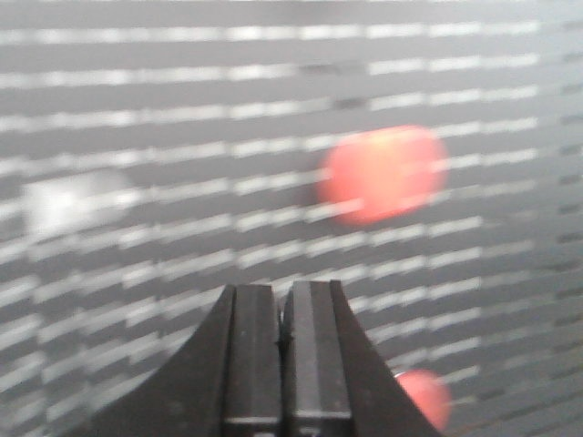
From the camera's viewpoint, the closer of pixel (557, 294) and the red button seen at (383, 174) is the red button seen at (383, 174).
